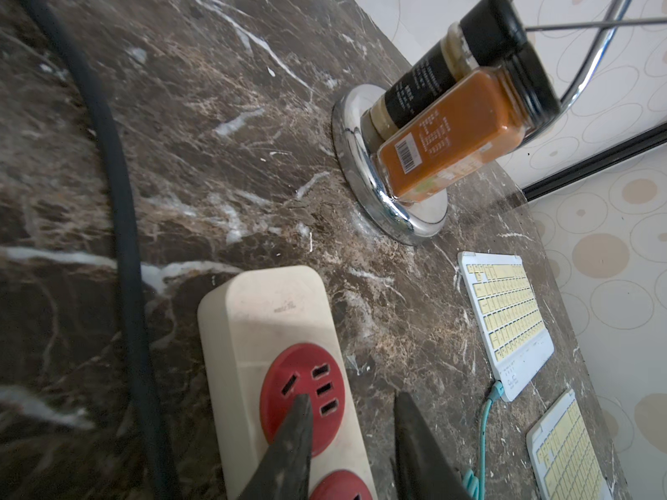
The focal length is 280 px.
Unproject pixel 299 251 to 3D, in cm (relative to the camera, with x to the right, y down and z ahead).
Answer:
(-1.9, 0.1, 16.5)

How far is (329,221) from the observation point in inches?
7.46

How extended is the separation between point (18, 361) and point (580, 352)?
0.81 metres

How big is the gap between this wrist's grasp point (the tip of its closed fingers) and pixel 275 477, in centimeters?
3.7

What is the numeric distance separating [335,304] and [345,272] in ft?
0.08

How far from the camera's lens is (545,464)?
0.28 m

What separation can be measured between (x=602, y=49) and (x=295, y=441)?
24.4 centimetres

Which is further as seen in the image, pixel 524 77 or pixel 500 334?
pixel 500 334

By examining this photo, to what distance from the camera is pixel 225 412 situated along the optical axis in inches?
3.98

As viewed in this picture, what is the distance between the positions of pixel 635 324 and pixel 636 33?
532mm

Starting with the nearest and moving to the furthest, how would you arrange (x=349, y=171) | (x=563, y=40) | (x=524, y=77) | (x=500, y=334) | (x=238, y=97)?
(x=524, y=77) → (x=238, y=97) → (x=349, y=171) → (x=500, y=334) → (x=563, y=40)

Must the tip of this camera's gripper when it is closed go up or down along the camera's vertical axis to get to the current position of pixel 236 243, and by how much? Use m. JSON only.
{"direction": "up", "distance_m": 0.053}

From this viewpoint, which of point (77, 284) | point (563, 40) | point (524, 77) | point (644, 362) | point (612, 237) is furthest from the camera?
point (612, 237)

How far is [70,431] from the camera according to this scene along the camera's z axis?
0.09 metres

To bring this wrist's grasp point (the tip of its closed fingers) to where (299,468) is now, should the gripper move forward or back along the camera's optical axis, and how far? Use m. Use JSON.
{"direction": "back", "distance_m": 0.023}

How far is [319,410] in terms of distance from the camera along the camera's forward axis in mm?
106

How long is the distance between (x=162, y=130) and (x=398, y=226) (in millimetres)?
161

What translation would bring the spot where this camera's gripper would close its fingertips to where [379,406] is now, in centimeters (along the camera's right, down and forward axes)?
(2.2, 3.7, 7.1)

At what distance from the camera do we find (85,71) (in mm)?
118

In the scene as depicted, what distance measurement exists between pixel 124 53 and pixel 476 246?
373 millimetres

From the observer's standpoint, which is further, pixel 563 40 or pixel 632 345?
pixel 632 345

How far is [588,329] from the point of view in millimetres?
627

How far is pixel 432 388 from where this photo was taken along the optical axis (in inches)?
8.01

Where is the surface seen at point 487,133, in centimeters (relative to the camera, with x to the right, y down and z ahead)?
(8.9, -6.3, 15.5)

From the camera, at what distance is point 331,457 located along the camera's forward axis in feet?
0.34

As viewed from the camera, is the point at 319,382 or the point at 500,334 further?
the point at 500,334

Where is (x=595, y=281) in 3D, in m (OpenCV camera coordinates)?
(0.634, 0.071, 0.636)
